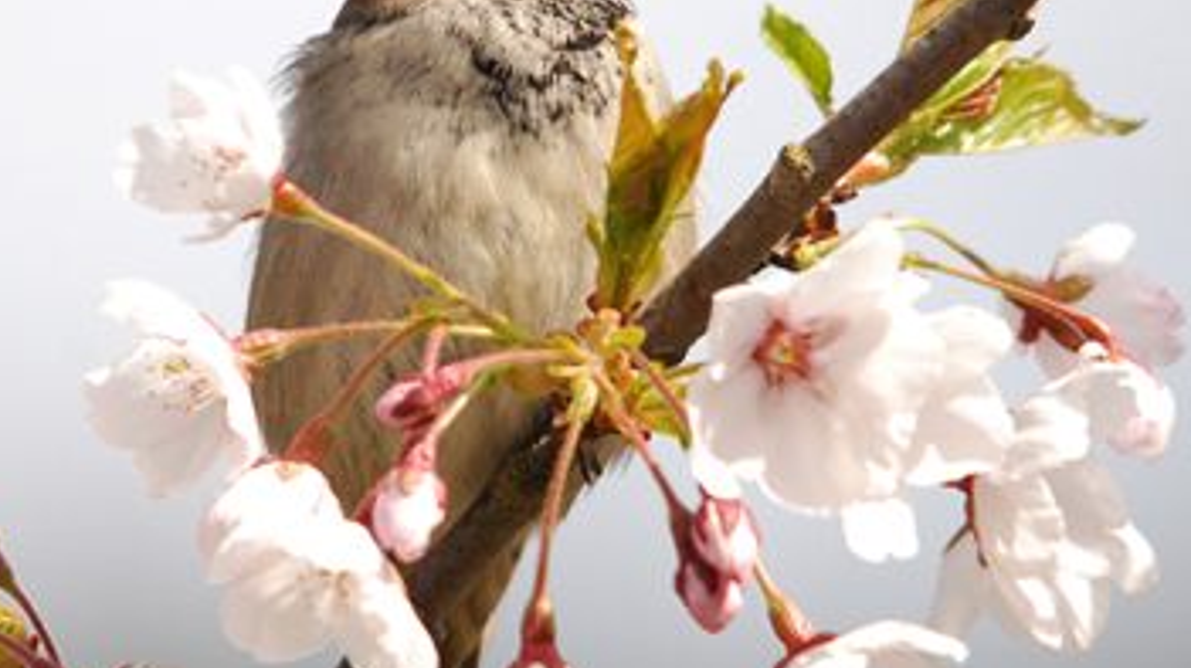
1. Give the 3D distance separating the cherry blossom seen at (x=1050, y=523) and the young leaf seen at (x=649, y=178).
About 6.5 centimetres.
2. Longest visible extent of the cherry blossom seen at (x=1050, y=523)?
Estimated 3.5 centimetres.
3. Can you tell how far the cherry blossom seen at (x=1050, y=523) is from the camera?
33.4 centimetres from the camera.
